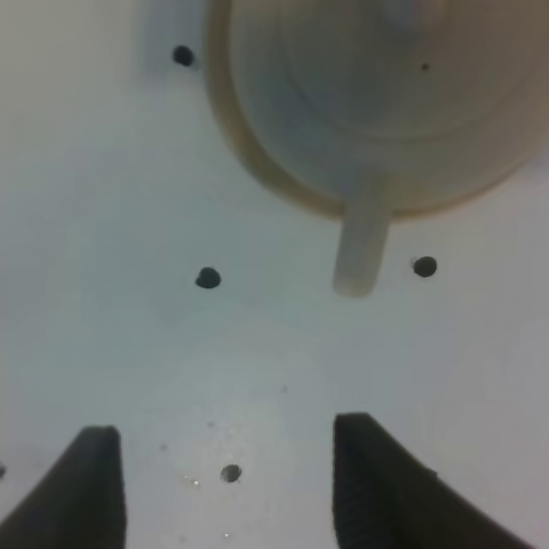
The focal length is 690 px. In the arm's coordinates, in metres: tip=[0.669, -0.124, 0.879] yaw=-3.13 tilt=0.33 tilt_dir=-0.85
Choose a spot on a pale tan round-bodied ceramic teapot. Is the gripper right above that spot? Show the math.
Pale tan round-bodied ceramic teapot: at (389, 108)
Spot straight below the gripper: (266, 314)
Error right in the picture ≈ 0.031 m
Error up in the picture ≈ 0.061 m
Picture right, in the arm's axes = (cos(yaw), sin(yaw)) = (cos(-3.13), sin(-3.13)) = (-1.000, -0.012)
Picture up, in the arm's axes = (-sin(yaw), cos(yaw)) = (0.012, -1.000)
Move = error right × picture right + error up × picture up = 0.031 × (-1.000, -0.012) + 0.061 × (0.012, -1.000) = (-0.030, -0.061) m
New position = tip + move = (0.669, -0.124) + (-0.030, -0.061) = (0.639, -0.185) m
Length of the move = √((-0.030)² + (-0.061)²) = 0.068 m
Lined up (within 0.02 m)? 0.068 ≥ 0.02, so no
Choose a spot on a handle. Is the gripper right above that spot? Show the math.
Handle: at (368, 211)
Spot straight below the gripper: (266, 314)
Error right in the picture ≈ 0.027 m
Error up in the picture ≈ 0.038 m
Picture right, in the arm's axes = (cos(yaw), sin(yaw)) = (cos(-3.13), sin(-3.13)) = (-1.000, -0.012)
Picture up, in the arm's axes = (-sin(yaw), cos(yaw)) = (0.012, -1.000)
Move = error right × picture right + error up × picture up = 0.027 × (-1.000, -0.012) + 0.038 × (0.012, -1.000) = (-0.027, -0.038) m
New position = tip + move = (0.669, -0.124) + (-0.027, -0.038) = (0.642, -0.162) m
Length of the move = √((-0.027)² + (-0.038)²) = 0.047 m
Lined up (within 0.02 m)? 0.047 ≥ 0.02, so no
